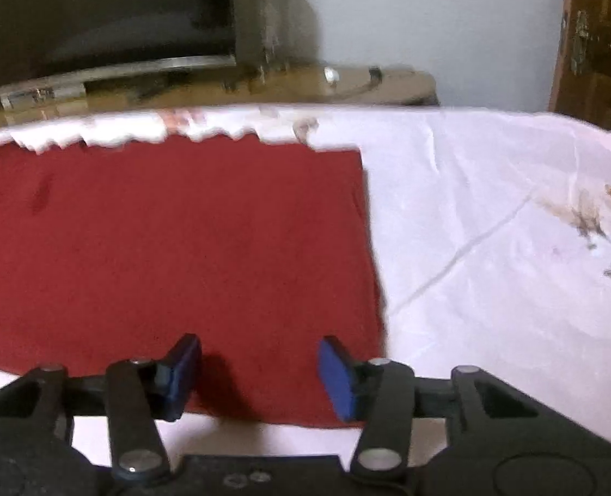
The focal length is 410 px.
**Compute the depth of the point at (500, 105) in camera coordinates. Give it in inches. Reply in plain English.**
About 44.7 in.

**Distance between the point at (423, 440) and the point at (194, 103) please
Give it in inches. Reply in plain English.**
Close to 31.0 in.

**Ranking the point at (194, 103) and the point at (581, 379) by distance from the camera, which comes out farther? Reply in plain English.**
The point at (194, 103) sits farther back.

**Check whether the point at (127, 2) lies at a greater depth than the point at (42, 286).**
Yes

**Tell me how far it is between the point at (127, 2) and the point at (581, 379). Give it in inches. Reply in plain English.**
About 39.5 in, straight-line.

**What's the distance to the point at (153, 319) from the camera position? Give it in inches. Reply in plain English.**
Approximately 6.7 in.

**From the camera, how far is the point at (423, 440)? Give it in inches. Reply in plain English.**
Somewhere near 5.4 in.

